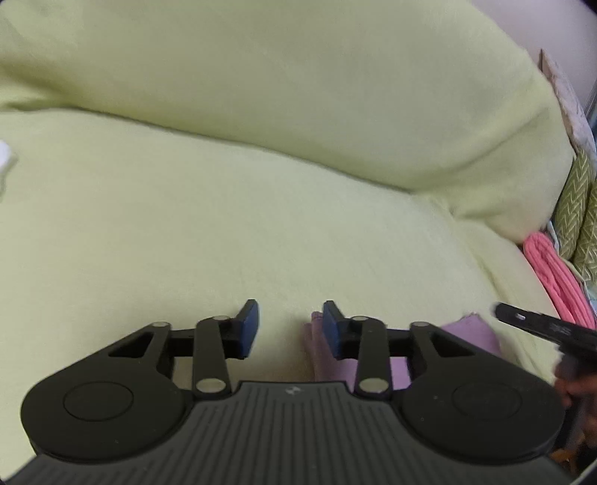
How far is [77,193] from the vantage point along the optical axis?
261mm

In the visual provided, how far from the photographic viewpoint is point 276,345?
226 millimetres

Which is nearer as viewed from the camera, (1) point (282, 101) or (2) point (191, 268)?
(2) point (191, 268)

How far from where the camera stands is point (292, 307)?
10.36 inches

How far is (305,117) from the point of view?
418 millimetres

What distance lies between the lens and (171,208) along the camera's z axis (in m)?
0.302

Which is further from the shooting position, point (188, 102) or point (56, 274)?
point (188, 102)

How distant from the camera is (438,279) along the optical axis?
1.326 ft

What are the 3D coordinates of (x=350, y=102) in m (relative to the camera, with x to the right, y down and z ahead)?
(0.097, -0.220, 0.404)

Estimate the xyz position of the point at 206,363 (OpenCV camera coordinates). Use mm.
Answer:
(-23, 34, 70)

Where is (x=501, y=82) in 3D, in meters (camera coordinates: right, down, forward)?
(0.435, -0.323, 0.378)

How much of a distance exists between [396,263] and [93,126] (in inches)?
21.42

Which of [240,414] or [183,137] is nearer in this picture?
[240,414]

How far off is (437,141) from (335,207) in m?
0.270

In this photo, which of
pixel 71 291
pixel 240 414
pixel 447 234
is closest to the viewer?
pixel 240 414

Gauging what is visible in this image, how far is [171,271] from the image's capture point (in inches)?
9.55

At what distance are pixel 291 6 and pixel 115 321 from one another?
16.43 inches

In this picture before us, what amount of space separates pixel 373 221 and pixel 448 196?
1.056 feet

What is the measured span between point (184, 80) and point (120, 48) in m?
0.120

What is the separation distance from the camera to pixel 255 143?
448 millimetres

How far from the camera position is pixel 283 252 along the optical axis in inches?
12.49

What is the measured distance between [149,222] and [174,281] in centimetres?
8.2

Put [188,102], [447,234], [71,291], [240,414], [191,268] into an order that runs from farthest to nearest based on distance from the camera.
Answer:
[447,234], [188,102], [191,268], [71,291], [240,414]
